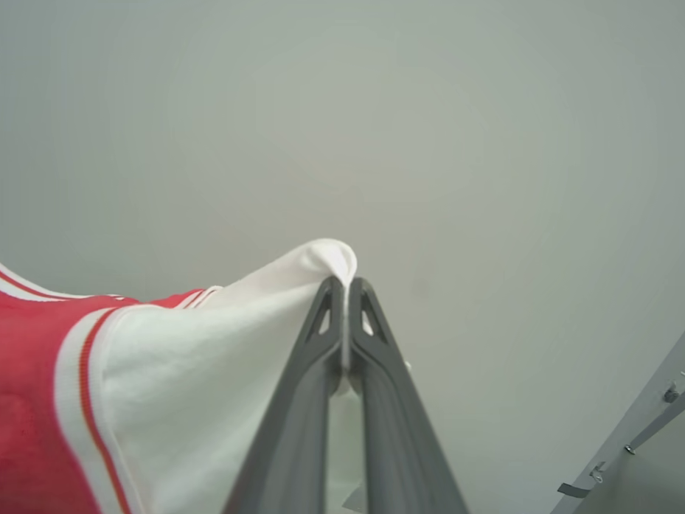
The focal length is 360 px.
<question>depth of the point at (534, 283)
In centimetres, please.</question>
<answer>46.4 centimetres</answer>
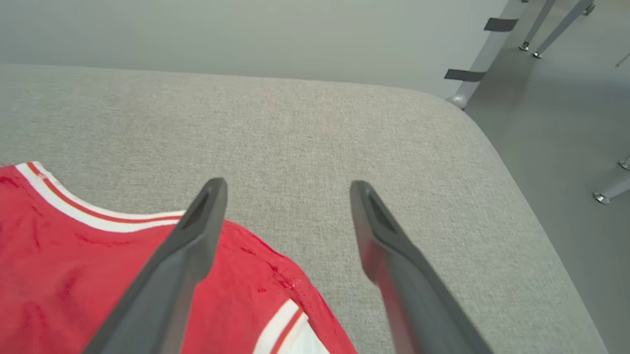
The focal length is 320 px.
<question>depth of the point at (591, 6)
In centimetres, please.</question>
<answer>183.9 centimetres</answer>
